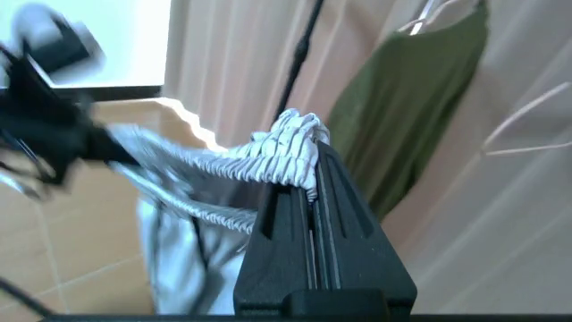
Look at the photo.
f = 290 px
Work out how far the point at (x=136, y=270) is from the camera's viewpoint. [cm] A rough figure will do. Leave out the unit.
94

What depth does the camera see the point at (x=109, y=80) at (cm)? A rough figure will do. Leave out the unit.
174

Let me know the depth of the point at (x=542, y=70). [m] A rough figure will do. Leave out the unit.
0.51

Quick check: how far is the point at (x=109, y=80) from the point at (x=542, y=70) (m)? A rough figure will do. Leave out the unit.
1.99

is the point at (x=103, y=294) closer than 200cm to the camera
yes

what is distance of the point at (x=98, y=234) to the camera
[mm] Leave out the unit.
988

